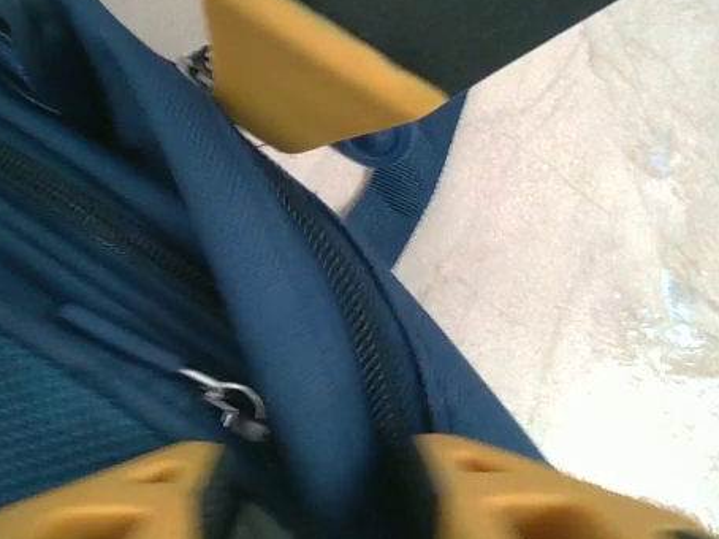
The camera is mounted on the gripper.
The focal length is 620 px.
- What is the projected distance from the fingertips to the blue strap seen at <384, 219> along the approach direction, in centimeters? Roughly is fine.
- The blue strap seen at <384, 219> is 13 centimeters ahead.
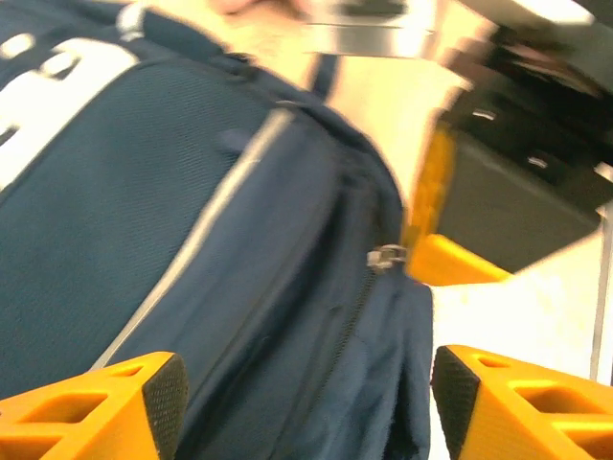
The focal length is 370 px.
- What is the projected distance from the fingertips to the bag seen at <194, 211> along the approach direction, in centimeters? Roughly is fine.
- The bag seen at <194, 211> is 11 centimeters ahead.
